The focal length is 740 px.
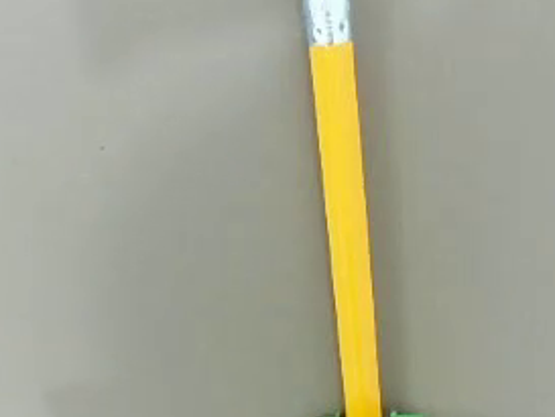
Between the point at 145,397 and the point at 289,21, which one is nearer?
the point at 289,21

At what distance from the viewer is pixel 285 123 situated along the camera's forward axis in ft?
0.419

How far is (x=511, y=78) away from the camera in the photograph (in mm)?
123

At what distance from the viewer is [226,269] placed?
137mm

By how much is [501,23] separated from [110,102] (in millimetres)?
69

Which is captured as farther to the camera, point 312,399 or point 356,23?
point 312,399

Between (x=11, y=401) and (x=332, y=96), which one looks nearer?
(x=332, y=96)

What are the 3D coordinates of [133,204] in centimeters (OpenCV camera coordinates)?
(-2.6, -0.1, 13.3)

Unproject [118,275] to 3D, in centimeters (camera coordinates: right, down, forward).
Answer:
(-3.0, 1.2, 13.8)

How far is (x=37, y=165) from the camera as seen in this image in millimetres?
131

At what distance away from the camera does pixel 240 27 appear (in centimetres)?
12.2

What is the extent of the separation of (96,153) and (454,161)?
64 millimetres

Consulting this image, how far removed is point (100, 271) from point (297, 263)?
38 mm

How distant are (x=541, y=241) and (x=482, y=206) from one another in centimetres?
1.4

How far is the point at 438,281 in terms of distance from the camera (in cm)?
13.6

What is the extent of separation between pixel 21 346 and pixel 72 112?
5.0 centimetres

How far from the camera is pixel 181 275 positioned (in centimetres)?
13.8

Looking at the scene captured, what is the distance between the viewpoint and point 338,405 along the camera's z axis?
146 millimetres

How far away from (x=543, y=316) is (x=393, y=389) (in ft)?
0.111

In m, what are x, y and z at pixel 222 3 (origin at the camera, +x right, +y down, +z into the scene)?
(-0.010, -0.035, 0.121)

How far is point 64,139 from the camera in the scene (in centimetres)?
13.0
